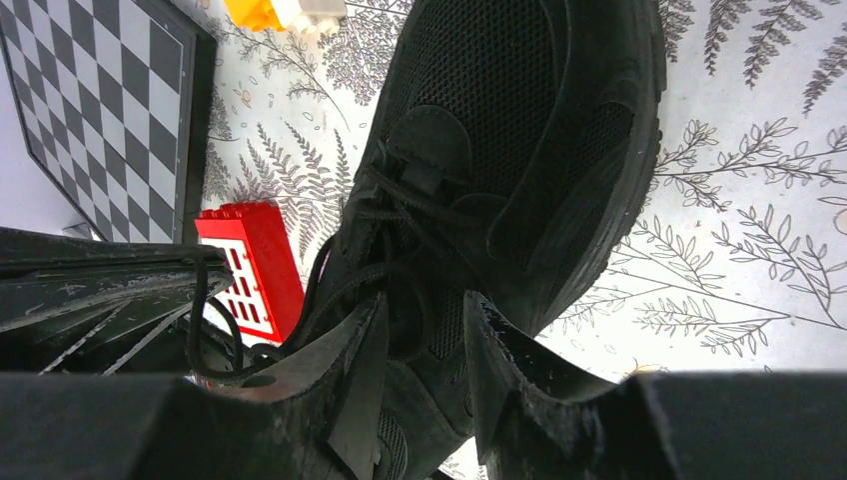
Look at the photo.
**Question:** Left or right of the claw is the checkerboard near [110, 59]?
**Answer:** left

**Question:** Estimate the left/right move needed to align the gripper with the sneaker near [492, 207]. Answer in cm. Round it.
**Answer:** right by 2

**Question:** how far forward must the claw go to be level with the checkerboard near [110, 59]
Answer in cm. Round it. Just the number.
**Answer:** 24

